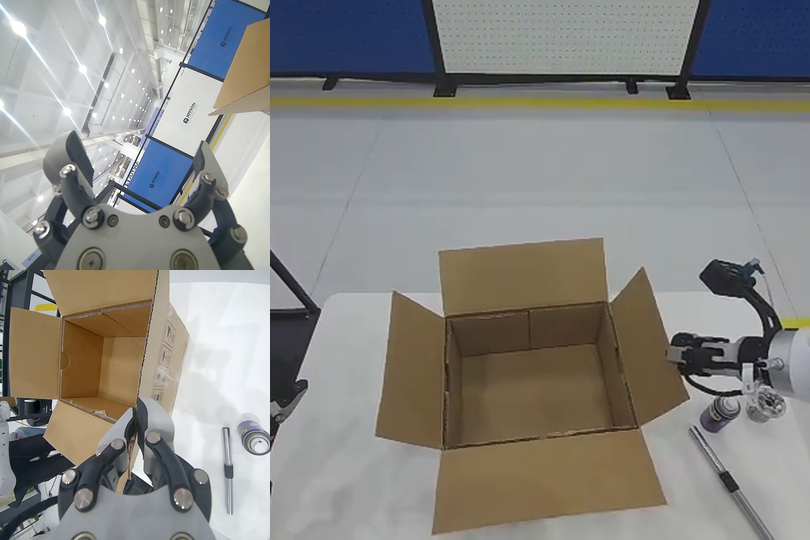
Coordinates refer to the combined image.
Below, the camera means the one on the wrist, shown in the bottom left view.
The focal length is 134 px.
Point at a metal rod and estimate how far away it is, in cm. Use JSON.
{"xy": [227, 468], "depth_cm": 30.3}
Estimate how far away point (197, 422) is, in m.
0.35
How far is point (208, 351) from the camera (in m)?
0.32
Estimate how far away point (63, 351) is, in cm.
37.6
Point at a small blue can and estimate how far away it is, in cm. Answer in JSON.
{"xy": [254, 437], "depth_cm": 20.2}
